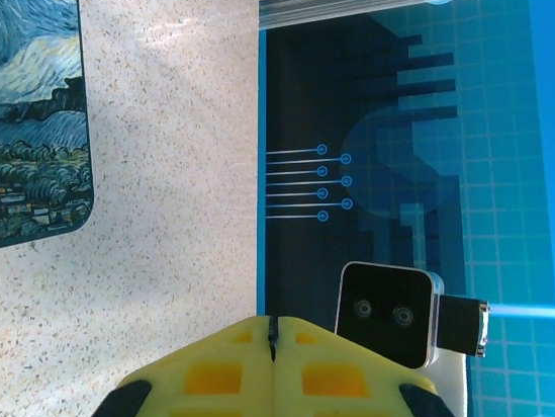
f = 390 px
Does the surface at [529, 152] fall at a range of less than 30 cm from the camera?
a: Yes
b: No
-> b
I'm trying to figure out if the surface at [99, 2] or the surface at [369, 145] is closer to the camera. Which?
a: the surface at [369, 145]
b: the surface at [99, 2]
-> b
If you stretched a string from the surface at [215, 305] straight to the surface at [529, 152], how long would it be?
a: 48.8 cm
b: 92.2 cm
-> a
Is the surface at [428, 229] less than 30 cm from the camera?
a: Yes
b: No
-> b
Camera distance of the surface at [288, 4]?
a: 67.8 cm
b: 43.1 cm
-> a
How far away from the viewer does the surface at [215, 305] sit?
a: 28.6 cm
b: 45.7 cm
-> b
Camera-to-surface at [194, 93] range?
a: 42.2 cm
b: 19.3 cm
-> a
